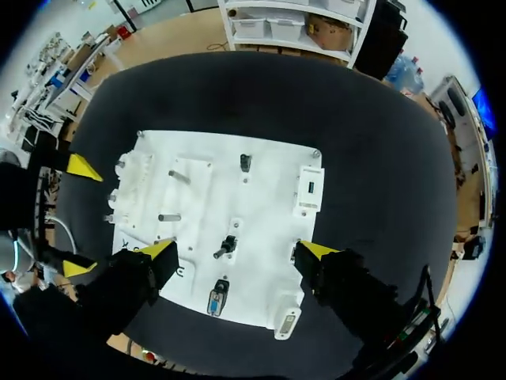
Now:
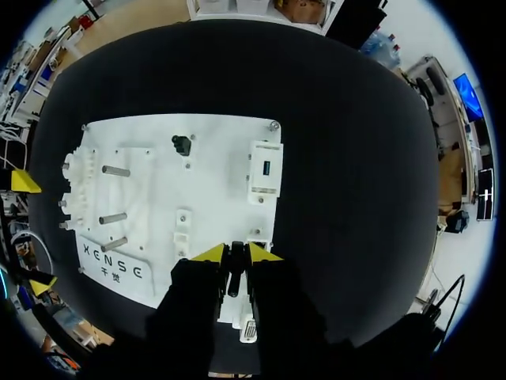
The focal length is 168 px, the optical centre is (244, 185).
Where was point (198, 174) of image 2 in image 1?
[253, 188]
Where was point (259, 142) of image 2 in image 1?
[305, 167]
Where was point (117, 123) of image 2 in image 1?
[175, 135]
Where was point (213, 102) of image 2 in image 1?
[267, 129]
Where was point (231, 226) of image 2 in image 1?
[276, 234]
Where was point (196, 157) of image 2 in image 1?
[252, 174]
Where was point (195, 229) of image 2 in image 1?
[245, 234]
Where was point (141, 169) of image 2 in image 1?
[201, 178]
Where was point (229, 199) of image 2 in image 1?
[278, 211]
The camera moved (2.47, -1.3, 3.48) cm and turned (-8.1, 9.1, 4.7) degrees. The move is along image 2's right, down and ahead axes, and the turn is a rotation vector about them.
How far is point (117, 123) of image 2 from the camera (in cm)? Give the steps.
Match in image 1: (175, 135)
Lens distortion: too large to triangulate
Estimated depth ≈ 16.6 cm
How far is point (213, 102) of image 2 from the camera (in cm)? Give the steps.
Match in image 1: (267, 129)
Lens distortion: too large to triangulate
Estimated depth ≈ 17.7 cm
